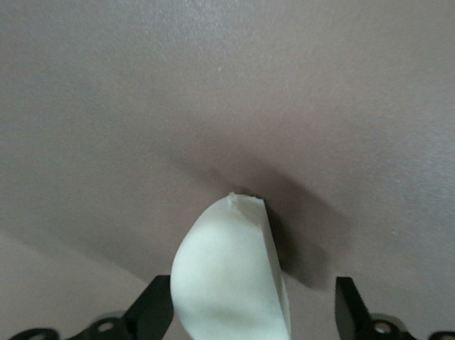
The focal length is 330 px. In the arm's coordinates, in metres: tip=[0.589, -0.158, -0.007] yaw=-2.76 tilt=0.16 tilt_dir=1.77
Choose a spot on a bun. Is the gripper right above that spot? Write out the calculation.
Bun: pixel (229, 291)
Where the gripper would land: (253, 300)
Error right in the picture ≈ -0.005 m
Error up in the picture ≈ 0.030 m
Picture right, in the arm's axes = (cos(yaw), sin(yaw)) = (cos(-2.76), sin(-2.76)) = (-0.928, -0.372)
Picture up, in the arm's axes = (-sin(yaw), cos(yaw)) = (0.372, -0.928)
Move = error right × picture right + error up × picture up = -0.005 × (-0.928, -0.372) + 0.030 × (0.372, -0.928) = (0.016, -0.026) m
New position = tip + move = (0.589, -0.158) + (0.016, -0.026) = (0.605, -0.184) m
Distance to move = √(0.016² + (-0.026)²) = 0.031 m
Lined up (within 0.02 m)? 0.031 ≥ 0.02, so no
